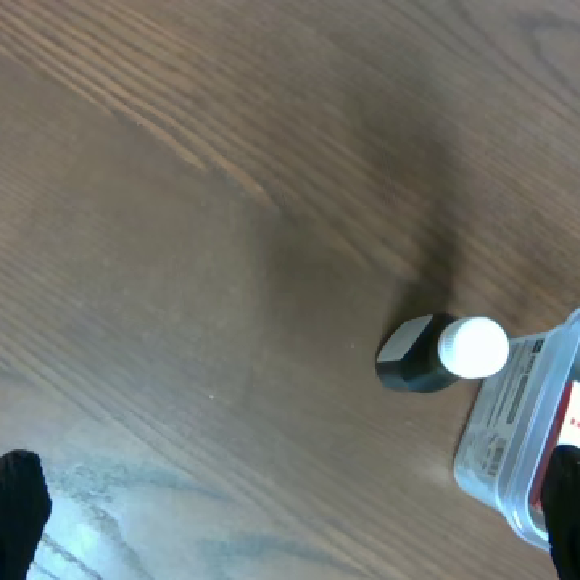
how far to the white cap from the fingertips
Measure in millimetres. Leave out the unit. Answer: 187
